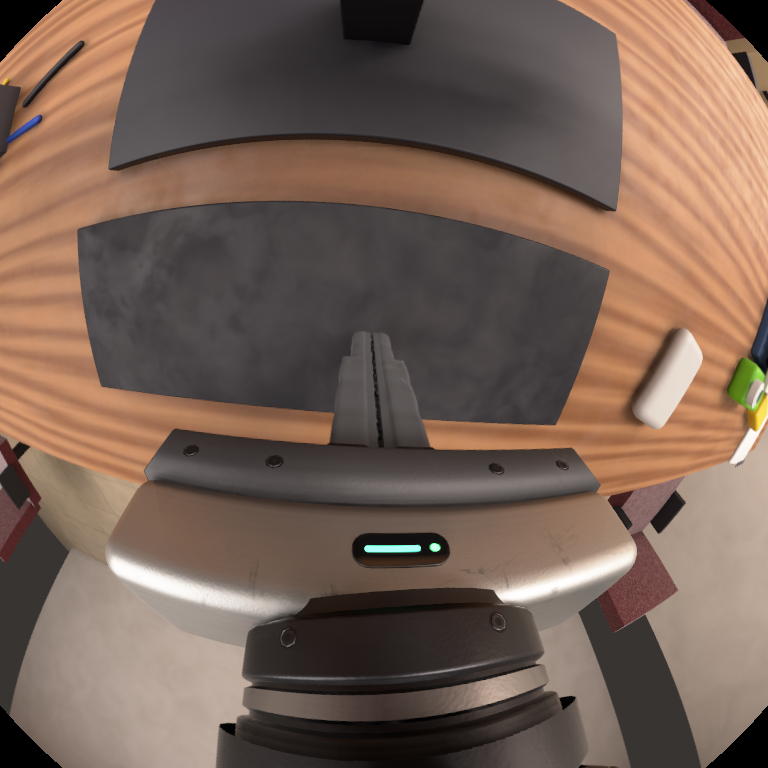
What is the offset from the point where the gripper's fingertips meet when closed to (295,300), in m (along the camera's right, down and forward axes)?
(-0.055, -0.037, 0.003)

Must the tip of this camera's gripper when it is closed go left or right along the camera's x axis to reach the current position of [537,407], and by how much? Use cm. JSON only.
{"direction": "right", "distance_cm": 16.2}

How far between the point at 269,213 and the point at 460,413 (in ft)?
0.747

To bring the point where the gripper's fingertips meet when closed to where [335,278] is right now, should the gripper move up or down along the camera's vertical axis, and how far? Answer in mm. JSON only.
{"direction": "up", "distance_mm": 51}

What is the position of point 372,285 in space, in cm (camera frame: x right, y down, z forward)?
(-0.8, -7.1, 20.9)

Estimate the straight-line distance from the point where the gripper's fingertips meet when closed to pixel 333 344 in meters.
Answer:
0.037

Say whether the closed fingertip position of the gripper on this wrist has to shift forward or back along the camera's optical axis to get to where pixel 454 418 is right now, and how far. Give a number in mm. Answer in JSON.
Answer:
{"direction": "forward", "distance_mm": 63}

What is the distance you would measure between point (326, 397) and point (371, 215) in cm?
14.8

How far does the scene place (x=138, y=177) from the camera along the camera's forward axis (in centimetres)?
15.8

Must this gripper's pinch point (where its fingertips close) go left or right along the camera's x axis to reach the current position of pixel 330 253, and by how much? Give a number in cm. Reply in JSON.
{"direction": "left", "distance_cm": 2.8}

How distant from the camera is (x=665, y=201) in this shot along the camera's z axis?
18.5 centimetres

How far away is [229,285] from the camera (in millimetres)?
199

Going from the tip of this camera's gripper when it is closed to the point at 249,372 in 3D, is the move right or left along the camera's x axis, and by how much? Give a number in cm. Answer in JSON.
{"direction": "left", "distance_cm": 10.2}

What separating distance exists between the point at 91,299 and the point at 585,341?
0.476m

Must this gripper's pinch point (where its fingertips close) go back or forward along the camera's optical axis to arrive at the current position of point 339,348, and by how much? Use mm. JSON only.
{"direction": "forward", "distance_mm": 24}

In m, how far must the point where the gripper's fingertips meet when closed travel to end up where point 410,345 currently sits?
0.041

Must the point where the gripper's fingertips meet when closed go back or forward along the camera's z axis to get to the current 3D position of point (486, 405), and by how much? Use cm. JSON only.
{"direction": "forward", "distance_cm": 5.9}

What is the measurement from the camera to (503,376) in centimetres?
25.2

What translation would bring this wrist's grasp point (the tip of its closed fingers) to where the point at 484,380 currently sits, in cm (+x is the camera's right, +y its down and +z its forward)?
(9.7, 2.1, 4.6)

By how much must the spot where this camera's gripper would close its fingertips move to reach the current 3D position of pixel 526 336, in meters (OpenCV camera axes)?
(0.131, -0.016, 0.028)
